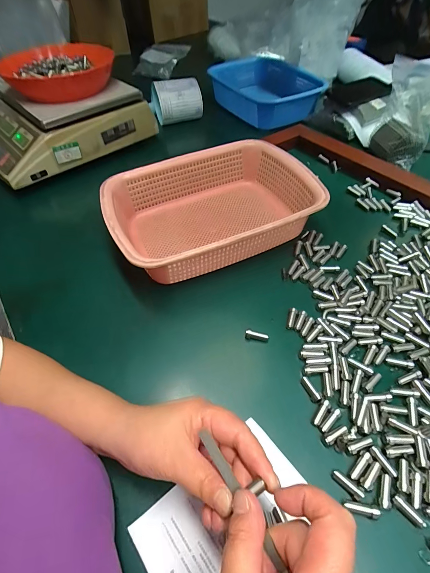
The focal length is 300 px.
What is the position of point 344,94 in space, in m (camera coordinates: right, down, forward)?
(0.317, -0.469, 0.725)

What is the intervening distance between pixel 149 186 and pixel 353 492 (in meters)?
0.469

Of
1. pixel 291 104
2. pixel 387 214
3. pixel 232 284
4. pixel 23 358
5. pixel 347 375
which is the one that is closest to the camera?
pixel 23 358

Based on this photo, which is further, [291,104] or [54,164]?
[291,104]

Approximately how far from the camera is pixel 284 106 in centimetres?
69.3

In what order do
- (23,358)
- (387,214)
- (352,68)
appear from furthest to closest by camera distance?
(352,68), (387,214), (23,358)

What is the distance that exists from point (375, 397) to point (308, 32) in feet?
2.778

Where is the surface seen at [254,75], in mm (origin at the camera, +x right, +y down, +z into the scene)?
(114, -613, 865)

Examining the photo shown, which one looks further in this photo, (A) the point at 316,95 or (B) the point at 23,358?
(A) the point at 316,95

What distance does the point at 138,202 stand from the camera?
49.8 cm

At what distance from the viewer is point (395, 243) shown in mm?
449

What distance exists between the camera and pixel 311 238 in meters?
0.460

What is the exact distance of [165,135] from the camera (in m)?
0.775

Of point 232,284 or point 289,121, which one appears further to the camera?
point 289,121

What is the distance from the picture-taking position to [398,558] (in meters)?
0.237

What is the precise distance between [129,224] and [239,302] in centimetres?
22.5

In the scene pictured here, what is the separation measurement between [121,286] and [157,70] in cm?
89.3

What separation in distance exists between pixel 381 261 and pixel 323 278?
94 mm

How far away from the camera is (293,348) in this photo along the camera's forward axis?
34.8cm

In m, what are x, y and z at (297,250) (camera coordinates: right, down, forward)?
(0.124, -0.054, 0.444)

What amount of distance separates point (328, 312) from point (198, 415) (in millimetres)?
225

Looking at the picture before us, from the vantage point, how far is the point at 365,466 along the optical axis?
26.7 centimetres

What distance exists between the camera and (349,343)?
0.345 meters
